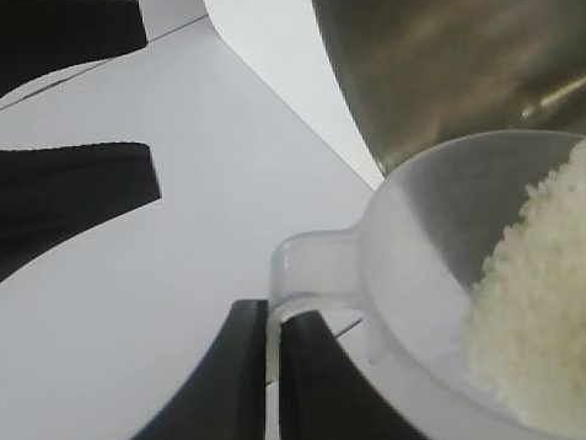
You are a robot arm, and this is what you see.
the spot at pixel (109, 116) range from camera: 26.3 inches.
the spot at pixel (220, 64) range from camera: 27.8 inches.
the spot at pixel (215, 151) range from camera: 23.9 inches.
the spot at pixel (1, 368) range from camera: 18.6 inches.
the spot at pixel (124, 156) range from camera: 7.3 inches.
the spot at pixel (154, 59) range from camera: 28.7 inches.
measured depth of the spot at pixel (308, 101): 22.5 inches.
